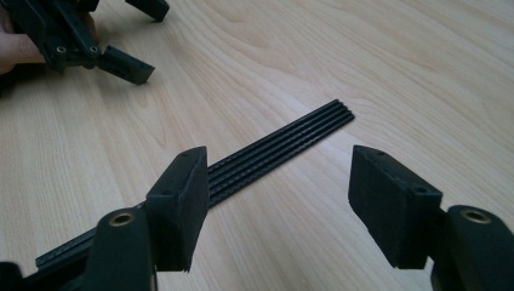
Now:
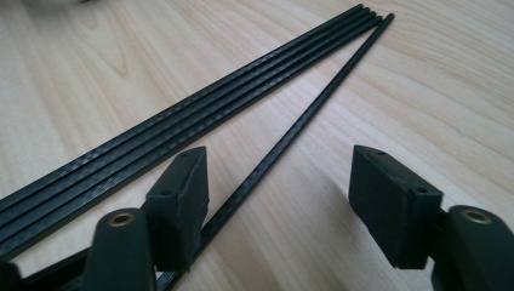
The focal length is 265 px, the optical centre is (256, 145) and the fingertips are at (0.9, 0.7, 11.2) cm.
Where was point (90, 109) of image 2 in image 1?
[140, 171]
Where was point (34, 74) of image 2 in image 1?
[104, 141]
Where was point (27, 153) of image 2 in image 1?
[99, 200]
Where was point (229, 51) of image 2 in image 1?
[237, 132]
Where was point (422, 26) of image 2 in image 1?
[382, 119]
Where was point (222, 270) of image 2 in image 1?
out of view
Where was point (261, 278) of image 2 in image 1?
out of view
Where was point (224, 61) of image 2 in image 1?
[233, 140]
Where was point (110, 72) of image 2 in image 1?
[154, 143]
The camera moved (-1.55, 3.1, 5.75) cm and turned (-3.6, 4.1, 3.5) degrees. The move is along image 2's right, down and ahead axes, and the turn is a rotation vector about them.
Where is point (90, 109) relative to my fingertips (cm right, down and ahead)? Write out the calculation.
In image 1: (140, 171)
Lens distortion: small
Corrected for the turn = (140, 171) rotated by (3.6, -4.1, -3.5) degrees = (119, 163)
Parallax in y = 163 - 109 = 54 px
Pixels from centre = 163 - 145 = 18 px
Depth = (focal length * move down - pixels from centre * move ahead) / parallax = (265 * 3.1 - 18 * 5.75) / 54 = (821.5 - 103.5) / 54 = 718 / 54 = 13.3 cm
Right of the camera = (x - centre x) * depth / focal length = (90 - 256) * 13.3 / 265 = -8.3 cm
Down from the camera = (y - centre y) * depth / focal length = (109 - 145) * 13.3 / 265 = -1.8 cm
From the fingertips = (right, down, depth) - fingertips = (-8.3, -1.8, 13.3) - (0.9, 0.7, 11.2) = (-9.2, -2.5, 2.1) cm
Between the fingers? no
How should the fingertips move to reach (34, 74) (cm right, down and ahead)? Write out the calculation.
In image 1: (104, 141)
Lens distortion: small
Corrected for the turn = (104, 141) rotated by (3.6, -4.1, -3.5) degrees = (77, 134)
Parallax in y = 134 - 74 = 60 px
Pixels from centre = 134 - 145 = -11 px
Depth = (focal length * move down - pixels from centre * move ahead) / parallax = (265 * 3.1 - (-11) * 5.75) / 60 = (821.5 - (-63.25)) / 60 = 884.75 / 60 = 14.7 cm
Right of the camera ~ -12.5 cm
Down from the camera ~ -4.0 cm
From the fingertips = (right, down, depth) - fingertips = (-12.5, -4.0, 14.7) - (0.9, 0.7, 11.2) = (-13.4, -4.7, 3.5) cm
Between the fingers? no
